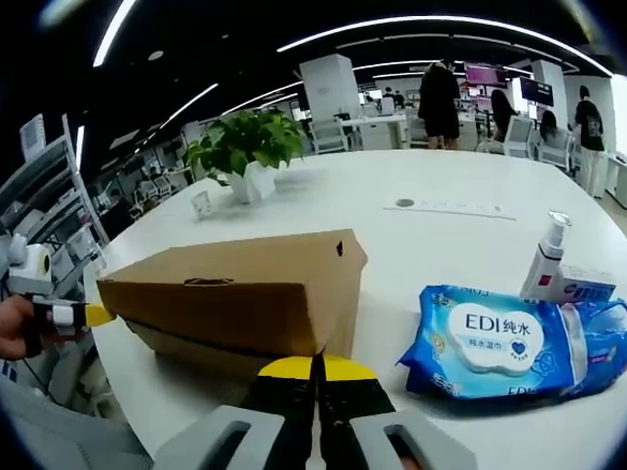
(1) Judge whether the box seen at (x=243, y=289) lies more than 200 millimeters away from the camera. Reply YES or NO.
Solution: NO
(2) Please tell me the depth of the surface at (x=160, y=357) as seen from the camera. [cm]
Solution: 23.8
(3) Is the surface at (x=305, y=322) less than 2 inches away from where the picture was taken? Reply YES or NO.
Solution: NO
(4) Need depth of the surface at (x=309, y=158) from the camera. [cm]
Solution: 111.9
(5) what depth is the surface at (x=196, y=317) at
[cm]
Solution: 12.1
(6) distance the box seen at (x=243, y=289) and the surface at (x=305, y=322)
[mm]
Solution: 32
